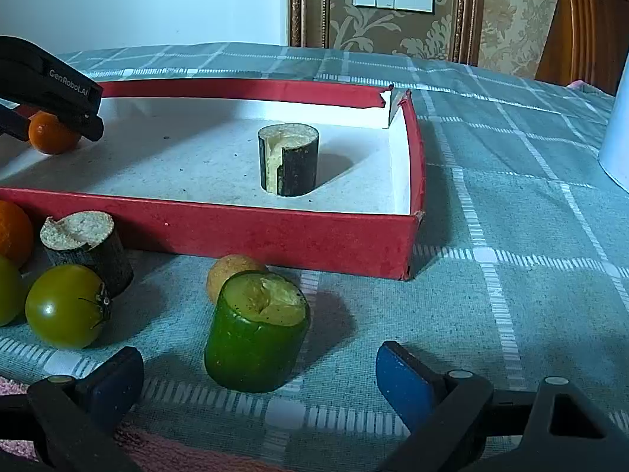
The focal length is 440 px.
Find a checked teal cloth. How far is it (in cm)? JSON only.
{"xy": [542, 272], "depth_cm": 20.3}
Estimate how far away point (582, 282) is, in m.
0.194
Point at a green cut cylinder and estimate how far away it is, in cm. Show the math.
Location: (263, 315)
Edges: (243, 391), (272, 273)
Apparent size = sqrt((272 - 243)^2 + (391 - 273)^2) = 122 px
True size: about 4.4 cm
Depth = focal length * true size / apparent size = 440 * 4.4 / 122 = 15.9 cm
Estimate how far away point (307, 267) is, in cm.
20.5
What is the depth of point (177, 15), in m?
0.863
